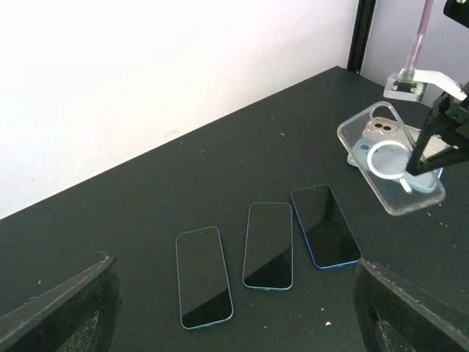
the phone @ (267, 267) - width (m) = 0.070
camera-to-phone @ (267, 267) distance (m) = 0.415
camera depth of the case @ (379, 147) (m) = 0.379
